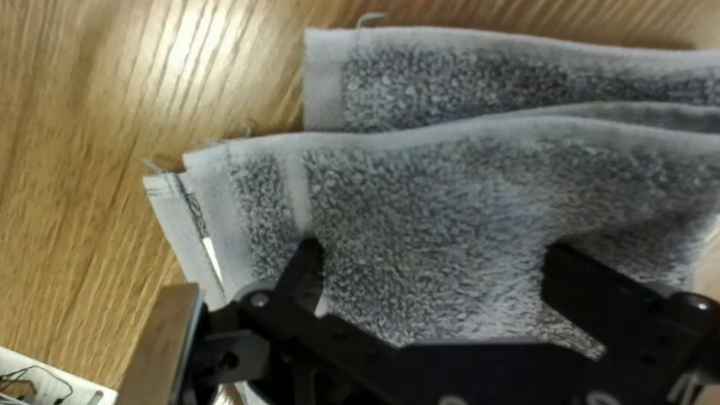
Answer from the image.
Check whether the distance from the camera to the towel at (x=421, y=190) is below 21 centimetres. yes
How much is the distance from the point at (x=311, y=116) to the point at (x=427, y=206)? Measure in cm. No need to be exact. approx. 5 centimetres
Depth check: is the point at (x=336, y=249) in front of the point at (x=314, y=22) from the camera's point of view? no
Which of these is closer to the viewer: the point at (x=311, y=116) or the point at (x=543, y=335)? the point at (x=311, y=116)
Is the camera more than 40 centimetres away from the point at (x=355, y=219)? no
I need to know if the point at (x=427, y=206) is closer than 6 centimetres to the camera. no
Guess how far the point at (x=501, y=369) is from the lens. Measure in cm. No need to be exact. approx. 9 centimetres
